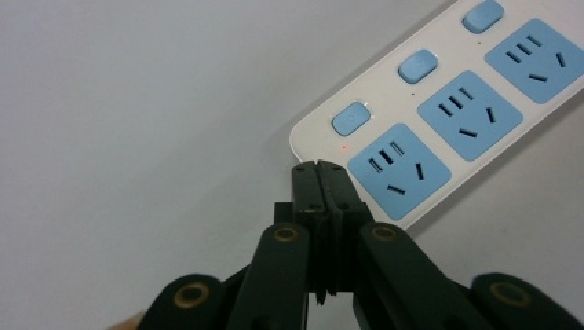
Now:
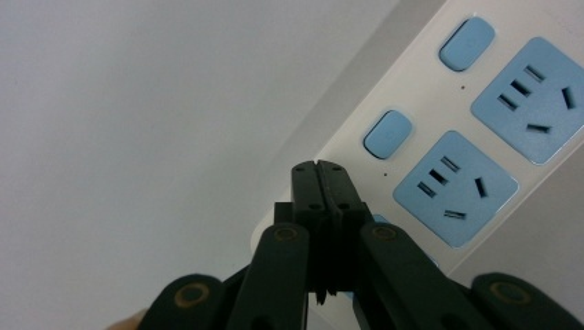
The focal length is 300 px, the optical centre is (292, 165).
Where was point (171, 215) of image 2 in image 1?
[218, 131]
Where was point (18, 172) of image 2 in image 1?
[106, 79]
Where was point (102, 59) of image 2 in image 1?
[205, 14]
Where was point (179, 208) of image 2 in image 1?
[227, 126]
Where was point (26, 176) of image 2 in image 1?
[111, 83]
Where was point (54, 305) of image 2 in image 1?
[82, 194]
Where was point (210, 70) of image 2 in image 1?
[283, 32]
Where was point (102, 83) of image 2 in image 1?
[199, 28]
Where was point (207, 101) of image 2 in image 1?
[275, 51]
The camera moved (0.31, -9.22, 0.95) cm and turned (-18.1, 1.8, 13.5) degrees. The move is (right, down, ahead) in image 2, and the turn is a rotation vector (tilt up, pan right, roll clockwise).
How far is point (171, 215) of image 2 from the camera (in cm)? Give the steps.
In image 1: (218, 131)
Lens distortion: small
Without the rotation = (218, 131) rotated by (18.1, -1.8, -13.5) degrees = (183, 50)
Shift in y = 50 − 215 = -165 px
Pixels from centre = 50 − 165 = -115 px
Depth = (focal length × move down − pixels from centre × move ahead) / shift = (300 × (-9.22) − (-115) × 0.95) / (-165) = (-2766 − (-109.25)) / (-165) = -2656.75 / (-165) = 16.1 cm
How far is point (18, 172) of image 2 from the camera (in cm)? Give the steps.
In image 1: (106, 79)
Lens distortion: small
Without the rotation = (106, 79) rotated by (18.1, -1.8, -13.5) degrees = (37, 18)
Shift in y = 18 − 172 = -154 px
Pixels from centre = 18 − 165 = -147 px
Depth = (focal length × move down − pixels from centre × move ahead) / shift = (300 × (-9.22) − (-147) × 0.95) / (-154) = (-2766 − (-139.65)) / (-154) = -2626.35 / (-154) = 17.1 cm
